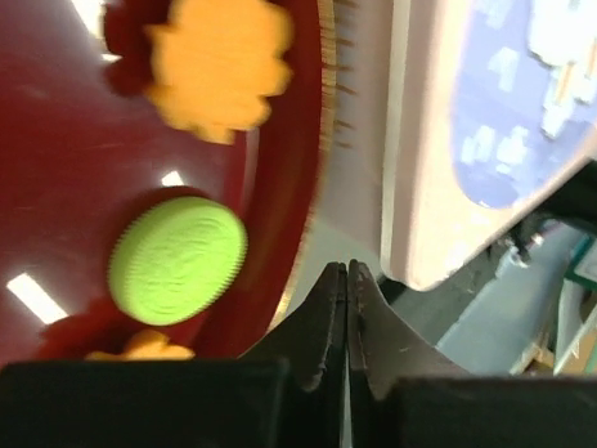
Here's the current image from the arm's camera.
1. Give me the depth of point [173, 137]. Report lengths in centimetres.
about 15.1 centimetres
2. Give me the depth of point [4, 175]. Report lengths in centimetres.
about 12.4 centimetres
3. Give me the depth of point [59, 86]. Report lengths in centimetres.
about 12.3 centimetres
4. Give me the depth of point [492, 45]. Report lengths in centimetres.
about 13.7 centimetres
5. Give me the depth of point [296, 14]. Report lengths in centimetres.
about 14.2 centimetres
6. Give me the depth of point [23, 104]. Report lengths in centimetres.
about 12.0 centimetres
